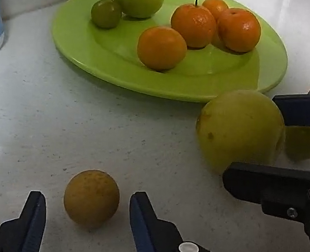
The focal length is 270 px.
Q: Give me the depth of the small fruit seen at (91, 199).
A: 11.0 cm
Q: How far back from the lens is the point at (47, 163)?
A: 14.3 cm
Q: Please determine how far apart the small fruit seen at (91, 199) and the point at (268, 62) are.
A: 18.8 cm
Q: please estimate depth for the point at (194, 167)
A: 15.5 cm
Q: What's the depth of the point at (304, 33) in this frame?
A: 31.8 cm
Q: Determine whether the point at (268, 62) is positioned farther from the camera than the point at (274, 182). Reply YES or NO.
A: YES
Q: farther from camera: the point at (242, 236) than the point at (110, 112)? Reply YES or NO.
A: NO
